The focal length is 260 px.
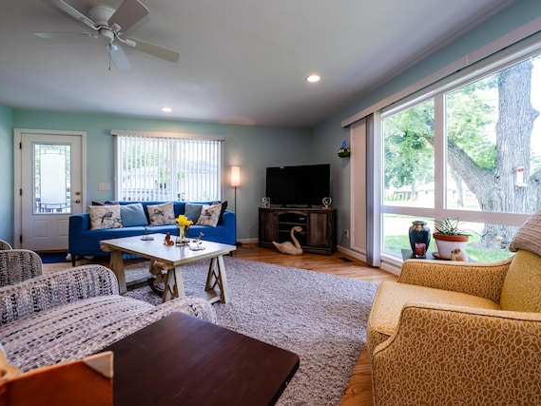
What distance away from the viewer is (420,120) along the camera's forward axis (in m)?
2.84

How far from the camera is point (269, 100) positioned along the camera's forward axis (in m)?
3.67

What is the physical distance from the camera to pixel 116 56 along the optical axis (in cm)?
214

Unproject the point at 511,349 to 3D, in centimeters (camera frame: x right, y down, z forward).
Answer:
(68, 42, 75)

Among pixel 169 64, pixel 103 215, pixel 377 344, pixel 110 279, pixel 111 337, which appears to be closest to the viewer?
pixel 111 337

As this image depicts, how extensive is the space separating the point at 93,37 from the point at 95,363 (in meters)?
2.48

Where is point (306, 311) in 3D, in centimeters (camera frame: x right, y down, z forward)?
(28, 85, 203)

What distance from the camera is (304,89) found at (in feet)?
10.9

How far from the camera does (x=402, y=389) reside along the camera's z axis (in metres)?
0.86

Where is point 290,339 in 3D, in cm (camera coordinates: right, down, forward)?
(12, 86, 162)

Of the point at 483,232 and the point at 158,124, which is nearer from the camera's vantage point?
the point at 483,232

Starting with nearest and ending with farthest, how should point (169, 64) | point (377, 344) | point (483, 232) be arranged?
point (377, 344) < point (483, 232) < point (169, 64)

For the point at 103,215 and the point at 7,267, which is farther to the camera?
the point at 103,215

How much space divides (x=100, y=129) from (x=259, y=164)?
9.29ft

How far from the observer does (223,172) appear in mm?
4869

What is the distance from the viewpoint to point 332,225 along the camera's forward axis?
4065 millimetres

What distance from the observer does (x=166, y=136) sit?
14.9 ft

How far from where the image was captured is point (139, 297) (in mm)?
2274

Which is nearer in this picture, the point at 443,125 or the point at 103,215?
the point at 443,125

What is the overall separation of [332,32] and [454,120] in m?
1.42

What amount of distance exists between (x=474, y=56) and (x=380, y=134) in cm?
128

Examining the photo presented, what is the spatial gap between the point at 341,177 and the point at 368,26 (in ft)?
7.92

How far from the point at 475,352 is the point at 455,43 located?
8.44 feet
